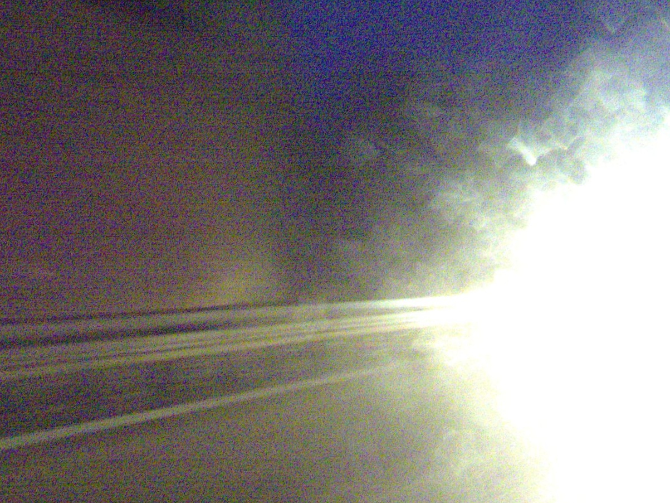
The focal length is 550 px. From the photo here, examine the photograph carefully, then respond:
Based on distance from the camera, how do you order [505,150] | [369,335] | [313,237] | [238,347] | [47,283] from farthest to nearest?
[505,150], [313,237], [369,335], [238,347], [47,283]

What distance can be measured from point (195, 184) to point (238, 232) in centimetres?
108

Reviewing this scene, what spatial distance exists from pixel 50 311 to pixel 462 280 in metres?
11.7

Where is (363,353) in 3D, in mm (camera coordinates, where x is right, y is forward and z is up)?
(468, 9443, -1657)

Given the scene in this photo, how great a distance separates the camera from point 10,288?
18.4 feet

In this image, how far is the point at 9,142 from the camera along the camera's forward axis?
226 inches

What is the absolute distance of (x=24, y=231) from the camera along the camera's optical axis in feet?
18.9

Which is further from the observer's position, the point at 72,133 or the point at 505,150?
the point at 505,150

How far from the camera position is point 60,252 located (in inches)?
239

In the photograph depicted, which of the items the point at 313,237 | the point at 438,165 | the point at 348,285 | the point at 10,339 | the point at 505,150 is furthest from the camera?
the point at 505,150

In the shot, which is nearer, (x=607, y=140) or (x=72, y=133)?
(x=72, y=133)

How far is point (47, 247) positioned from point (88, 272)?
0.57 m

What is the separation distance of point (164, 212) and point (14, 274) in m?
2.13

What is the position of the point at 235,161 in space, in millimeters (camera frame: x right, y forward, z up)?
(-1520, 8367, 1323)

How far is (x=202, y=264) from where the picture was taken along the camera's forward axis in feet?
25.1

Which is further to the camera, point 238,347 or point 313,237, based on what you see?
point 313,237

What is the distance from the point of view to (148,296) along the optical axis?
6.93m

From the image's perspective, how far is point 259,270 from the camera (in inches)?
399

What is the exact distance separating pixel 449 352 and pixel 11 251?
7.33m

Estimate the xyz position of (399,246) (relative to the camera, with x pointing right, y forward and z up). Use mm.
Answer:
(2008, 18450, 155)

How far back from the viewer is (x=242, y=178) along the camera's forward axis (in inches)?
348

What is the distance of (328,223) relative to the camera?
15654 mm

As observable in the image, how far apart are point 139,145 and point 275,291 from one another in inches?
183
